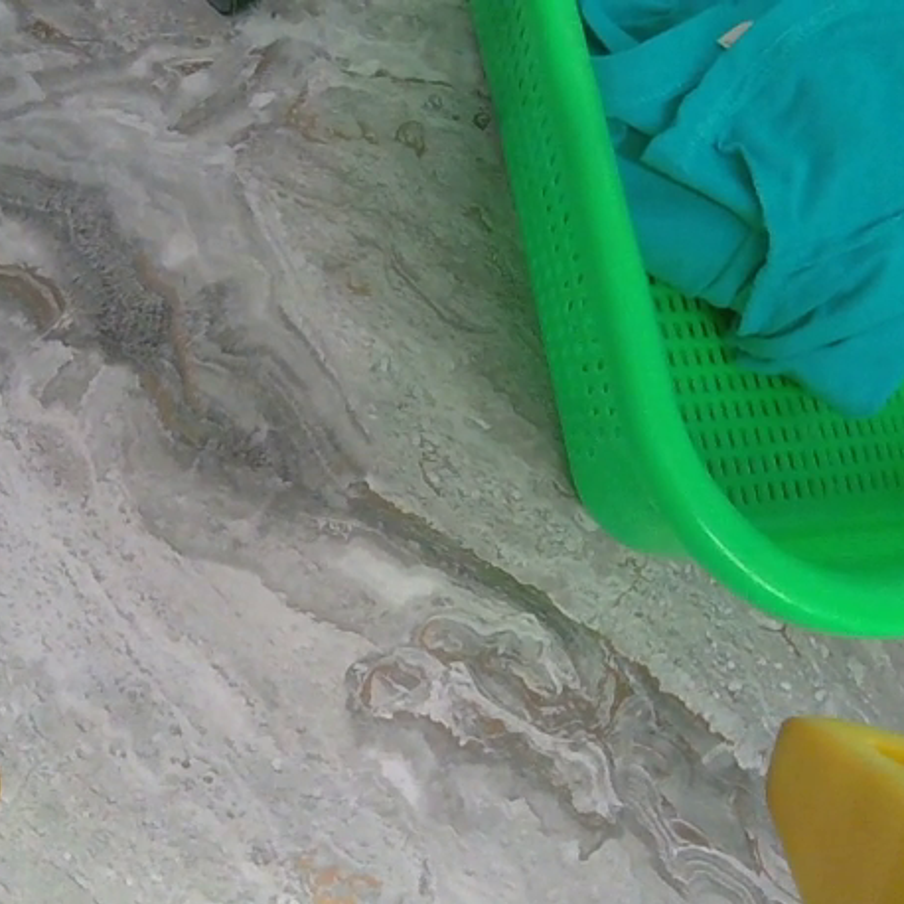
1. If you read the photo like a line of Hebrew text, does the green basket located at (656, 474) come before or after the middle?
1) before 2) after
1) before
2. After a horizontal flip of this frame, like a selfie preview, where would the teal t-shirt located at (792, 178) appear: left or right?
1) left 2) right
1) left
